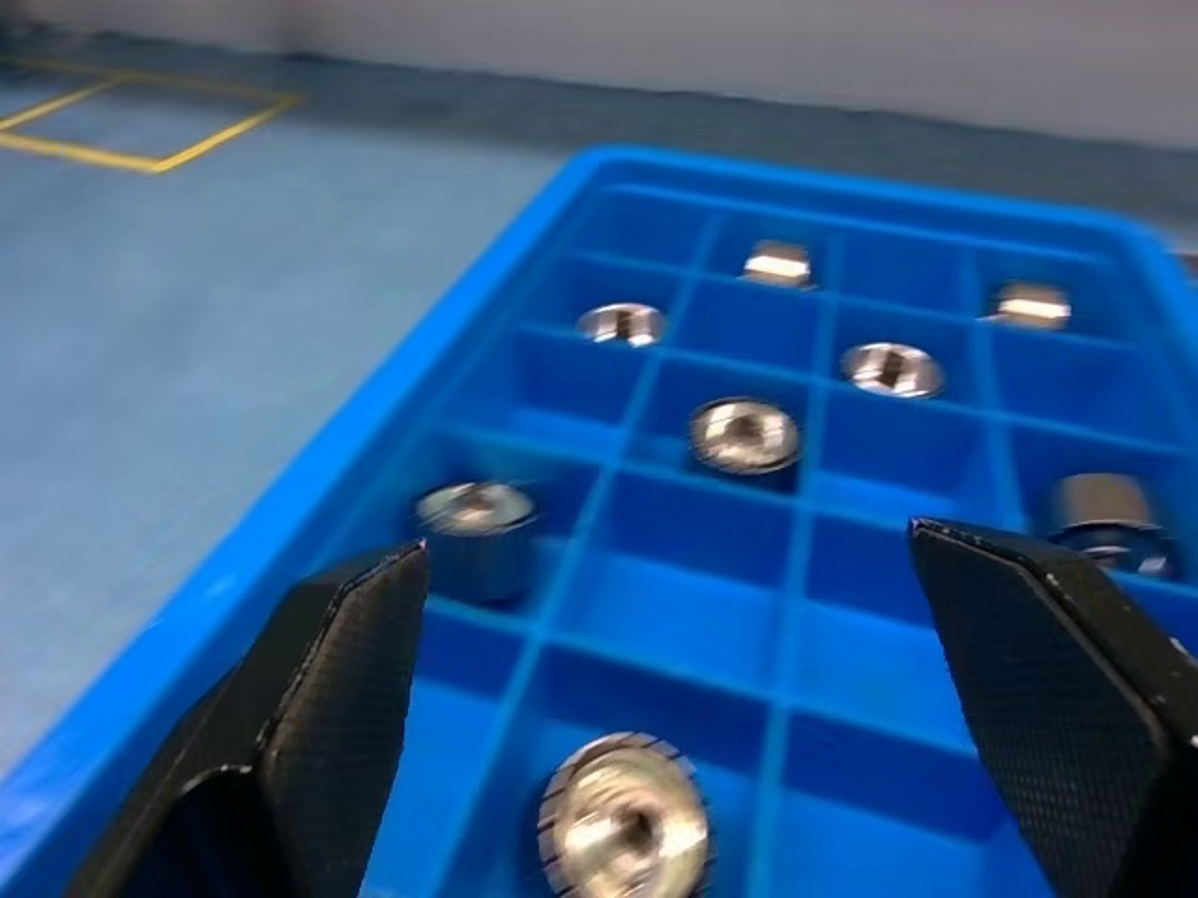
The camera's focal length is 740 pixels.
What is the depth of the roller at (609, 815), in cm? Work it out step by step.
Physical span: about 3.3 cm
Endpoints: (540, 815), (706, 815)
Span in the image = 706 - 540 = 166 px
Distance = focal length * physical span / span in the image = 740 * 3.3 / 166 = 14.7 cm
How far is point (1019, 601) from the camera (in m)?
0.08
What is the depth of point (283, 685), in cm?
6.5
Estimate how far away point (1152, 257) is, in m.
0.25
